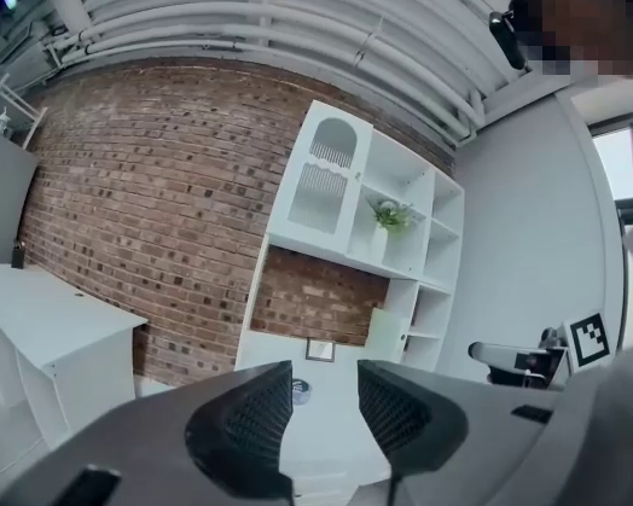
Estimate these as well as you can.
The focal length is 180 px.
**Question:** Checking: how far is pixel <237, 318> from my camera right now in centimetres? Just the number.
**Answer:** 88.2

**Question:** Straight-line distance, pixel <297, 110> to pixel <170, 155> in centimetres? Just the number.
**Answer:** 83.4

**Question:** How far does pixel <297, 110> lie from the point of view of this shot in centimetres? Just the number.
**Answer:** 107.3

**Question:** How much distance separates the camera from pixel <254, 153> in centimetres? Just the number.
**Answer:** 97.7

**Question:** Please report the distance between the lens and pixel <376, 267>. (in centimetres) Just the number.
**Answer:** 77.5

**Question:** Please report the distance between the lens and pixel <314, 239>. (in centimetres) Just the number.
**Answer:** 66.5

